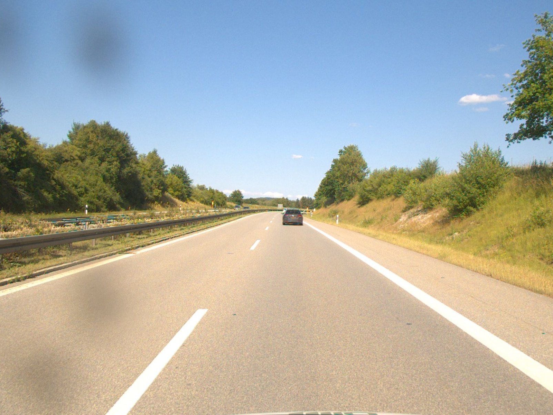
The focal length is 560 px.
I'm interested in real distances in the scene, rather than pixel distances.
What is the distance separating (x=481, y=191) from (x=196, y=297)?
25906 mm

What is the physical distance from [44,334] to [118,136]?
241ft

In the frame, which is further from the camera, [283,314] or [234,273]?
[234,273]

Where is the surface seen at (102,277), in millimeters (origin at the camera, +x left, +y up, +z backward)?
(3714, -1428, -12116)

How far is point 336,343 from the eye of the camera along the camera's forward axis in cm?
630

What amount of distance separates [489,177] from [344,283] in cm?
2371

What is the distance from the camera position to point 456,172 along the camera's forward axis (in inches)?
1296

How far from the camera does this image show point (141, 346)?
6.25 meters

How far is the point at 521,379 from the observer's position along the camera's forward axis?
16.2 ft

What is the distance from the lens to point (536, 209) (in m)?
22.9

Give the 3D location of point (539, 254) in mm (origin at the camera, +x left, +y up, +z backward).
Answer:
(-9115, -1540, -18939)

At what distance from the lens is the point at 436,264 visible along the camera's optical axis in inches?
599

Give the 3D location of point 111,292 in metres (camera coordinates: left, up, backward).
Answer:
(2.90, -1.43, -10.00)

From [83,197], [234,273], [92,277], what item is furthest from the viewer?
[83,197]

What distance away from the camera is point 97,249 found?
1754 cm

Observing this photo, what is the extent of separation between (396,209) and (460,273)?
4058 centimetres

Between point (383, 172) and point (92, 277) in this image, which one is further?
point (383, 172)

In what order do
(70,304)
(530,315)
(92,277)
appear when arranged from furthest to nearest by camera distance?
(92,277) > (70,304) > (530,315)

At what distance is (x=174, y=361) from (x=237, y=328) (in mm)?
1514

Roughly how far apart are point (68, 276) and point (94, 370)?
7525 mm

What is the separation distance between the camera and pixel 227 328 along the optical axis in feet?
23.5

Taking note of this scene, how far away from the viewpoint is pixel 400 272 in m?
13.4

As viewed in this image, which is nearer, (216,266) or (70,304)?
(70,304)
